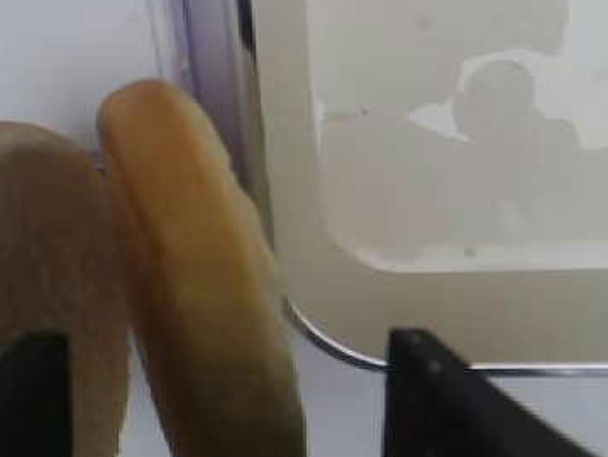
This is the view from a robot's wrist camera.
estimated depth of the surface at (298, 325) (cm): 18
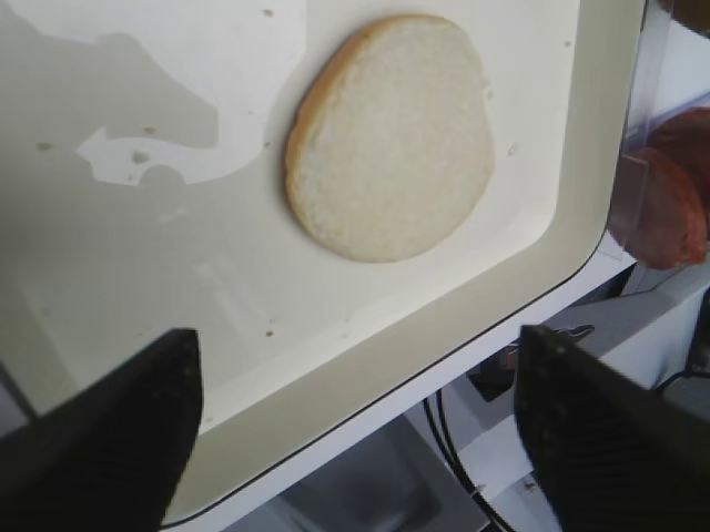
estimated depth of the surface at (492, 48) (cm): 21
